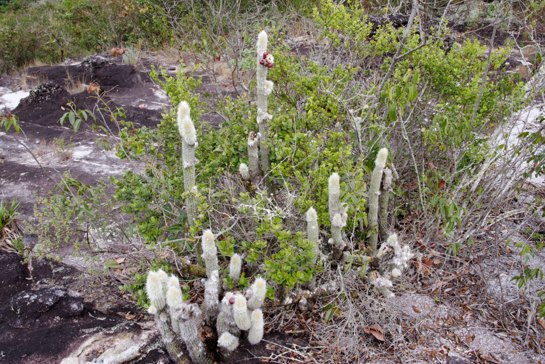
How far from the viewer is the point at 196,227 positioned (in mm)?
2279

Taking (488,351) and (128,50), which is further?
(128,50)

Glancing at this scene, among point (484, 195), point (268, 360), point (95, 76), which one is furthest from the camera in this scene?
point (95, 76)

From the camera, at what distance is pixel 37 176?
188 inches

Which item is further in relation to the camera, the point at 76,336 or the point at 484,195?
the point at 484,195

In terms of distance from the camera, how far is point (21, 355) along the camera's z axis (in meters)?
2.17

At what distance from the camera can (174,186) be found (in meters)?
2.79

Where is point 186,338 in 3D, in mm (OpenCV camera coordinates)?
(-465, 837, 1835)

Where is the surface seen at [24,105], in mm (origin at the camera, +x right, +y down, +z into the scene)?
(-5417, -1678, 7250)

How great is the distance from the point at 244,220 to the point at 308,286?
0.74 meters

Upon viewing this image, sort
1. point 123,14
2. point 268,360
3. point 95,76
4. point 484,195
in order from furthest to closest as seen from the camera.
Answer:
point 123,14
point 95,76
point 484,195
point 268,360

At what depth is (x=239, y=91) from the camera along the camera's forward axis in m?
6.56

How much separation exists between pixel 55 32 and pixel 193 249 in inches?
440

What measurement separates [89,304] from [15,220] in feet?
5.66

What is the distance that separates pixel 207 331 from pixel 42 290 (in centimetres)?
157

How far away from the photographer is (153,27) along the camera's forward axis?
1024 centimetres

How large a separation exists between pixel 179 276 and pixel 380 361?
1.53 m

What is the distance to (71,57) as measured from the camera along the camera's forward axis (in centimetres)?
1056

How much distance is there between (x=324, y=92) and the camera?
8.94 feet

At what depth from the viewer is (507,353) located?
2417 mm

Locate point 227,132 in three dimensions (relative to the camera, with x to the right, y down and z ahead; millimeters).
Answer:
(-373, -410, 2792)

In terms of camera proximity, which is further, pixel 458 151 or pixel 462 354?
pixel 458 151

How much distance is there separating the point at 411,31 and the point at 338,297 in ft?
8.06
